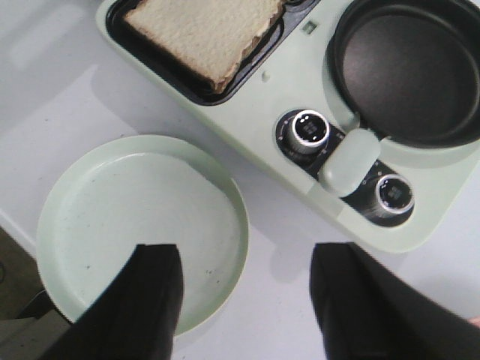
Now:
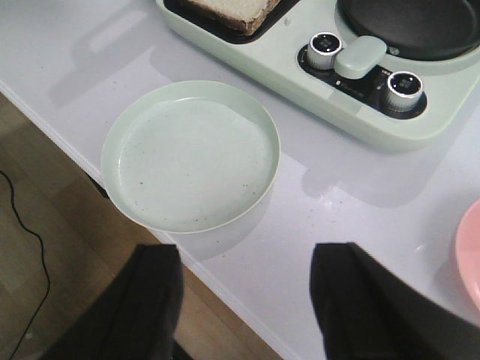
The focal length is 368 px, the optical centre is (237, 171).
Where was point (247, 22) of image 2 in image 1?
[216, 83]
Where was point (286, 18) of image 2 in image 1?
[264, 70]
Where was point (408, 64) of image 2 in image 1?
[400, 151]
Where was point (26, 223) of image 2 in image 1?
out of view
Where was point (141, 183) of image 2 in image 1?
[87, 267]
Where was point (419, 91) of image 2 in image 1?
[409, 205]
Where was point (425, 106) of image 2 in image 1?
[411, 212]
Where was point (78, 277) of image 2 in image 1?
hidden
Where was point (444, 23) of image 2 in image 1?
[445, 88]
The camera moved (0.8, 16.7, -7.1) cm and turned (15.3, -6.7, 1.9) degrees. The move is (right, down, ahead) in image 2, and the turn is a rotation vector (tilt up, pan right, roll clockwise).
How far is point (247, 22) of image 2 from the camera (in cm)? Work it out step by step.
Same point in image 1: (216, 83)
Lens distortion: small
Without the rotation = (216, 83) rotated by (-15.3, 6.7, -1.9) degrees = (258, 183)
Shift in y = 183 - 22 = 161 px
Pixels from centre = 183 - 171 = 12 px
Depth = (focal length * move down - pixels from centre * move ahead) / shift = (368 * 16.7 - 12 * (-7.1)) / 161 = (6145.6 - (-85.2)) / 161 = 6230.8 / 161 = 38.7 cm
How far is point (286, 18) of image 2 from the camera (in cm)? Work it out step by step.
Same point in image 1: (264, 70)
Lens distortion: small
Without the rotation = (264, 70) rotated by (-15.3, 6.7, -1.9) degrees = (305, 169)
Shift in y = 169 - 18 = 151 px
Pixels from centre = 169 - 171 = -2 px
Depth = (focal length * move down - pixels from centre * move ahead) / shift = (368 * 16.7 - (-2) * (-7.1)) / 151 = (6145.6 - 14.2) / 151 = 6131.4 / 151 = 40.6 cm
